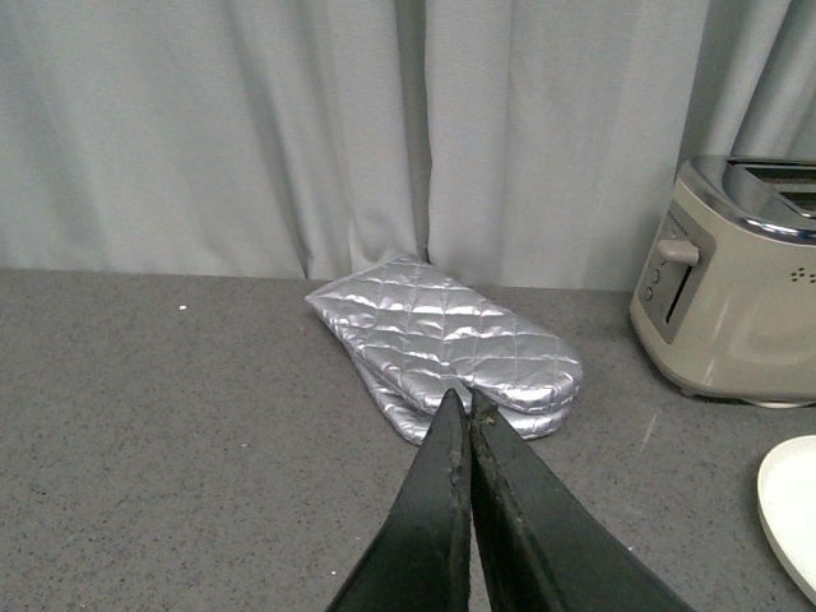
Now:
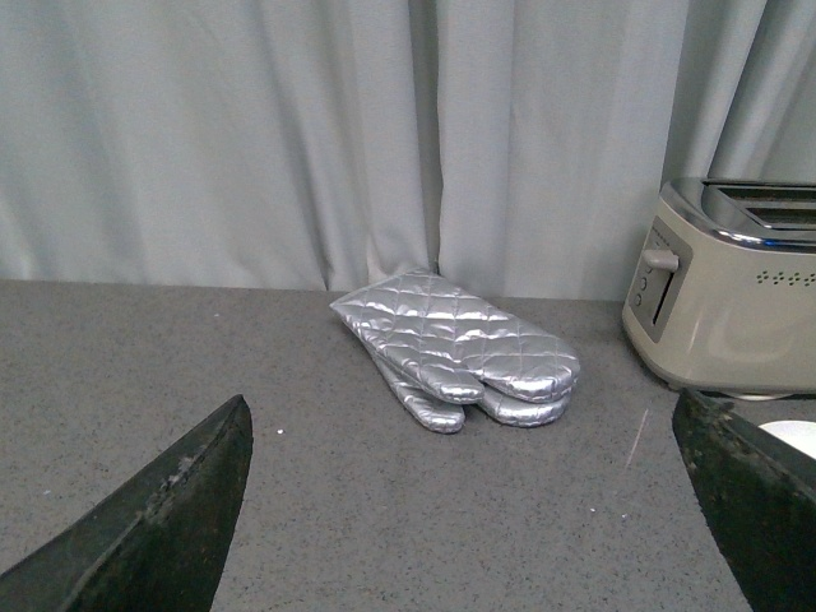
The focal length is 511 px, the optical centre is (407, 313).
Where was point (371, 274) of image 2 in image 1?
[354, 261]
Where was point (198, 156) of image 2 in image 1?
[156, 129]
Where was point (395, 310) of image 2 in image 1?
[378, 304]
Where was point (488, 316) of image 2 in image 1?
[482, 311]
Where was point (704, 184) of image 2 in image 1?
[729, 163]
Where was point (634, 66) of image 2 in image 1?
[652, 25]
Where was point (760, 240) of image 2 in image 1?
[796, 231]
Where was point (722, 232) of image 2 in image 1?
[751, 221]
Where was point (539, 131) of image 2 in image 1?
[541, 102]
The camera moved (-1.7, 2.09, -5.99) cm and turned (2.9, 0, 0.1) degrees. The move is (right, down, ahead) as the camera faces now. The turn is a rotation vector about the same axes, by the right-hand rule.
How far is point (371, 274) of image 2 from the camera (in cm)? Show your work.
Match in image 1: (354, 261)
Lens distortion: small
With the camera's turn undone = (354, 261) rotated by (-2.9, 0, -0.1) degrees = (354, 287)
Disparity in x = 354 − 371 = -17 px
Pixels from centre = 354 − 407 = -53 px
Depth = (focal length × move right − pixels from centre × move ahead) ÷ disparity = (511 × (-1.7) − (-53) × (-5.99)) ÷ (-17) = (-868.7 − 317.47) ÷ (-17) = -1186.17 ÷ (-17) = 69.8 cm
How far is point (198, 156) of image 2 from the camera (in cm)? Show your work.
Match in image 1: (156, 129)
Lens distortion: small
With the camera's turn undone = (156, 129) rotated by (-2.9, 0, -0.1) degrees = (160, 158)
Disparity in x = 160 − 198 = -38 px
Pixels from centre = 160 − 407 = -247 px
Depth = (focal length × move right − pixels from centre × move ahead) ÷ disparity = (511 × (-1.7) − (-247) × (-5.99)) ÷ (-38) = (-868.7 − 1479.53) ÷ (-38) = -2348.23 ÷ (-38) = 61.8 cm
